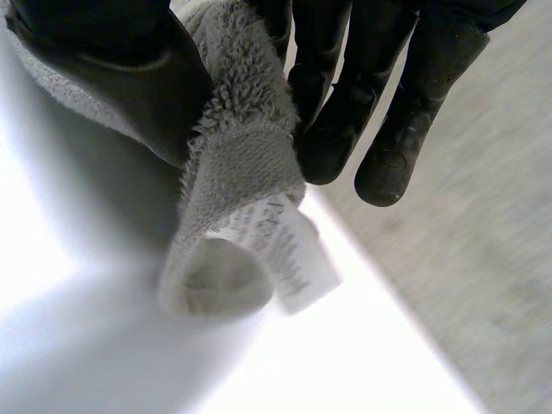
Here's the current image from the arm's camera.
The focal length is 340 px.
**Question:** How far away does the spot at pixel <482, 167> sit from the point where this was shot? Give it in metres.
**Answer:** 0.500 metres

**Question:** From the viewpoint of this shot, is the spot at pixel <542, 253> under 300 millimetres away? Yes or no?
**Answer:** No

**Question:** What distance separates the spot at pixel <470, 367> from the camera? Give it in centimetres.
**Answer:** 51.2 centimetres

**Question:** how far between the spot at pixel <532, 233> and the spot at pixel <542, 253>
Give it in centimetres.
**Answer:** 2.9 centimetres

